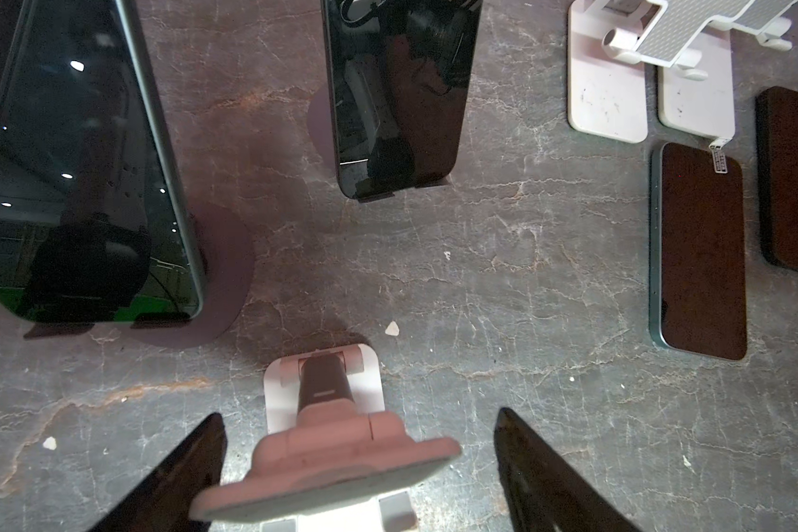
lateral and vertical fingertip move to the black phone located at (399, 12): 0.02 metres right, then 0.11 metres up
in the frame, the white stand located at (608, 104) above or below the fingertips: above
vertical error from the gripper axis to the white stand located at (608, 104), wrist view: 0.07 metres up
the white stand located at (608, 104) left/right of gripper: right
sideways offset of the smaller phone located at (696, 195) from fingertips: 0.26 metres right
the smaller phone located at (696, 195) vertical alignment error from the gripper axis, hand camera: 0.01 metres up
